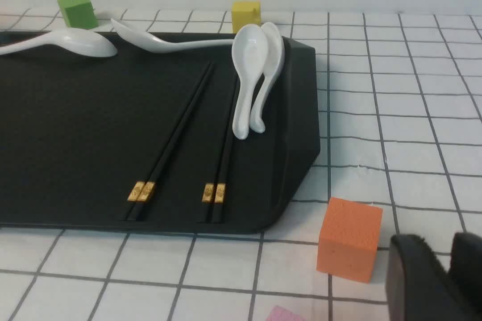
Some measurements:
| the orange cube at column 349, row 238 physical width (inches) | 1.4 |
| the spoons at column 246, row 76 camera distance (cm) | 42.0 |
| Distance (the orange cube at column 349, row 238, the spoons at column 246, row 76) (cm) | 23.6 |
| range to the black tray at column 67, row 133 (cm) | 37.9 |
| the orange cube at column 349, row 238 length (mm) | 49 |
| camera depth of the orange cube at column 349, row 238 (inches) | 9.6 |
